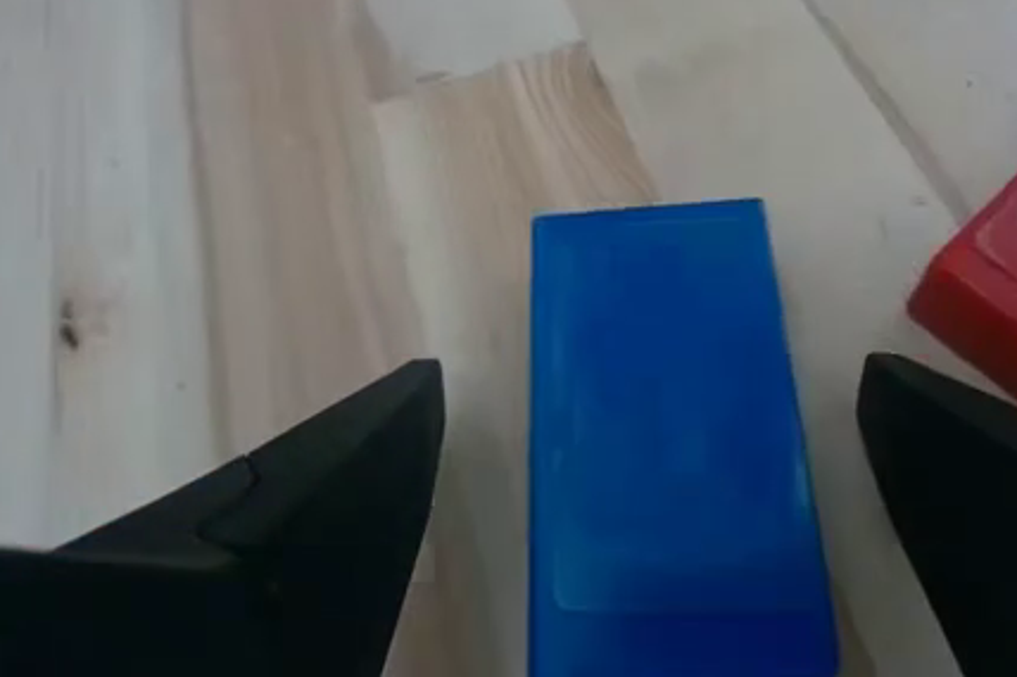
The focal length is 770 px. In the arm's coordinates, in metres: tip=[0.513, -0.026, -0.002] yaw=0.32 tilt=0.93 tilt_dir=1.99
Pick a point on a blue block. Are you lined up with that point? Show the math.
Blue block: at (678, 585)
Where the gripper would land, going straight down: (663, 391)
Gap right in the image ≈ 0.001 m
Gap up in the image ≈ -0.028 m
Image right, in the arm's axes = (cos(yaw), sin(yaw)) = (cos(0.32), sin(0.32)) = (0.949, 0.315)
Image up, in the arm's axes = (-sin(yaw), cos(yaw)) = (-0.315, 0.949)
Move = gap right × image right + gap up × image up = 0.001 × (0.949, 0.315) + (-0.028) × (-0.315, 0.949) = (0.010, -0.026) m
Goal = tip + move = (0.513, -0.026) + (0.010, -0.026) = (0.523, -0.052) m
Distance to move = √(0.010² + (-0.026)²) = 0.028 m
Lined up (within 0.02 m)? 0.028 ≥ 0.02, so no
